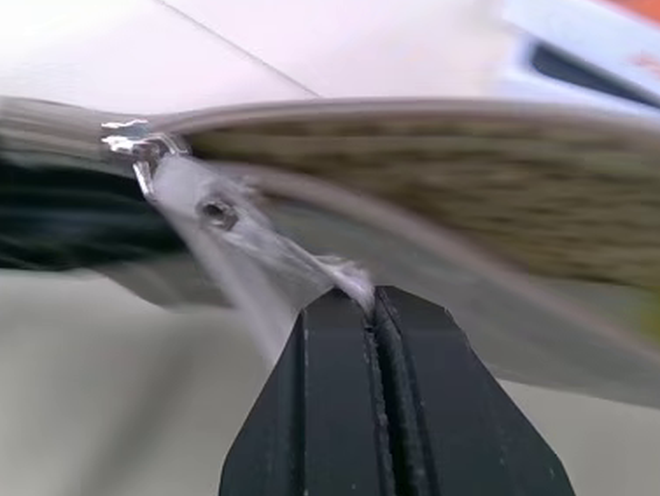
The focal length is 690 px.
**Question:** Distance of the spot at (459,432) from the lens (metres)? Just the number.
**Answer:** 0.065

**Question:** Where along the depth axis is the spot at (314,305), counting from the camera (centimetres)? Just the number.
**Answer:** 8.4

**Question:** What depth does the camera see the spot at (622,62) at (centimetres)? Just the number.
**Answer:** 32.7

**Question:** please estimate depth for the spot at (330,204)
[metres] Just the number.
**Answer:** 0.107

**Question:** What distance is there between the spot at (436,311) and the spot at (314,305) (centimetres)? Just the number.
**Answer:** 1.5

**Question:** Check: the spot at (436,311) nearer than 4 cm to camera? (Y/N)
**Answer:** N

